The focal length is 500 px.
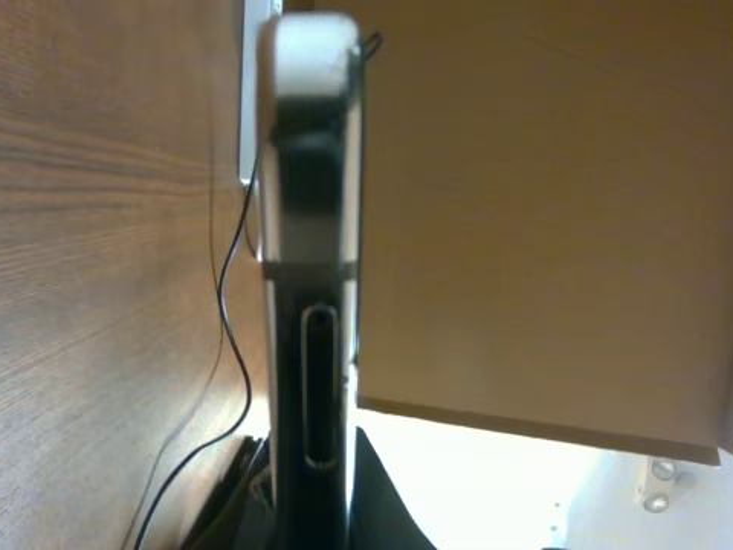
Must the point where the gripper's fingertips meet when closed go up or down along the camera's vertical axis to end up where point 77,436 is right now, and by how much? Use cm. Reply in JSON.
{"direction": "down", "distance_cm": 5.1}

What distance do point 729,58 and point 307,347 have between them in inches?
40.22

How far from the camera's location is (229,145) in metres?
0.455

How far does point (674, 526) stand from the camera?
3.022 m

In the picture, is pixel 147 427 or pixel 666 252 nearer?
pixel 147 427

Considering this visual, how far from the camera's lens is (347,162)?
0.181 feet

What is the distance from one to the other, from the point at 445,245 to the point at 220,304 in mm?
497

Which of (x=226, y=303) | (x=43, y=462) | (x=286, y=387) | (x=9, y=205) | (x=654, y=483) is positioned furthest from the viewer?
(x=654, y=483)

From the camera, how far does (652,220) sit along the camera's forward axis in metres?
0.874

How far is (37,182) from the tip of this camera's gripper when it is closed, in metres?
0.191

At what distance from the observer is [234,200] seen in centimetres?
47.5

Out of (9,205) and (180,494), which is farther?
(180,494)

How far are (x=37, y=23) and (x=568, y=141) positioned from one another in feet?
2.614

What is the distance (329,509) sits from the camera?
63mm

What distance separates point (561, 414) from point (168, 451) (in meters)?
0.793

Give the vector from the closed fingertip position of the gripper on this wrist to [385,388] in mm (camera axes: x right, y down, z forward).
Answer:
(43, 182, 852)

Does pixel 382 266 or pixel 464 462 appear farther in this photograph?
pixel 464 462

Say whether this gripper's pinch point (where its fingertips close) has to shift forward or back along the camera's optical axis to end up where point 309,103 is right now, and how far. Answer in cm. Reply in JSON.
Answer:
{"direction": "back", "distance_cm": 4.2}

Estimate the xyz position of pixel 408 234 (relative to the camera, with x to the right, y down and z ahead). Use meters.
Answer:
(0.071, -0.070, 0.867)

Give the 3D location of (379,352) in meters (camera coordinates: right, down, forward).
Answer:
(0.022, 0.143, 0.927)

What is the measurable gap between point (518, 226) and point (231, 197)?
0.551 metres

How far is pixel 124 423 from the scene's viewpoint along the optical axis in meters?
0.298

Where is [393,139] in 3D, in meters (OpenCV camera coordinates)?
(0.043, -0.225, 0.834)

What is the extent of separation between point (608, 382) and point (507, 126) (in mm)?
504

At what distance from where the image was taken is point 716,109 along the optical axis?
0.840 metres

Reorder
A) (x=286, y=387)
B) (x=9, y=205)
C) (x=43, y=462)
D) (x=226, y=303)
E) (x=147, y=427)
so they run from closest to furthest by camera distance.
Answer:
(x=286, y=387)
(x=9, y=205)
(x=43, y=462)
(x=147, y=427)
(x=226, y=303)

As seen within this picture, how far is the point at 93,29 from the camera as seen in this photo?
23.9 cm
